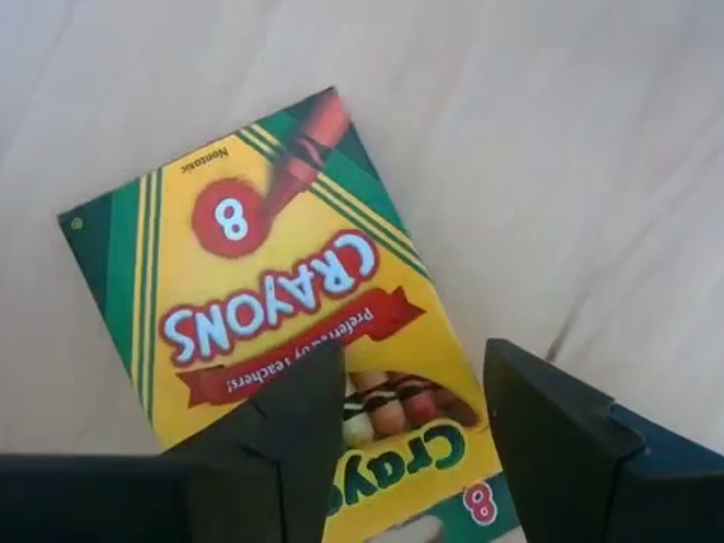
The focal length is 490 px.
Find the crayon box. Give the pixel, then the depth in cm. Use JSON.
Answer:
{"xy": [276, 294], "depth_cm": 11.0}

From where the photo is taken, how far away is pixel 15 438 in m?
0.12

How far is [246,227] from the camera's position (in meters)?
0.11

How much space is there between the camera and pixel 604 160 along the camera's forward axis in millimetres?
120

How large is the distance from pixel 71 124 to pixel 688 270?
15.6 cm

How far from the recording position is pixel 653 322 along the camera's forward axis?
119 millimetres

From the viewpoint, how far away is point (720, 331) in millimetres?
119

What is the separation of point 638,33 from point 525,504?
0.375ft

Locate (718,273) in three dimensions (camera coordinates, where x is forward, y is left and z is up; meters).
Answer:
(0.119, -0.089, -0.001)

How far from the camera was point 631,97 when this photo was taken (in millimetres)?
120

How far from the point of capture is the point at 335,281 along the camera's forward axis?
0.11 metres

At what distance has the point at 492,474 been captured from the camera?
0.367 ft

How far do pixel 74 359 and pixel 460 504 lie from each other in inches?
3.91

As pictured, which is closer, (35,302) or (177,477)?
(177,477)

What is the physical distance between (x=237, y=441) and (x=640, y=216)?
10.9cm

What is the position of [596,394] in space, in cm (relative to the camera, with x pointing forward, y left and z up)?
(7.7, -3.8, -2.0)

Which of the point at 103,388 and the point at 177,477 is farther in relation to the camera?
the point at 103,388
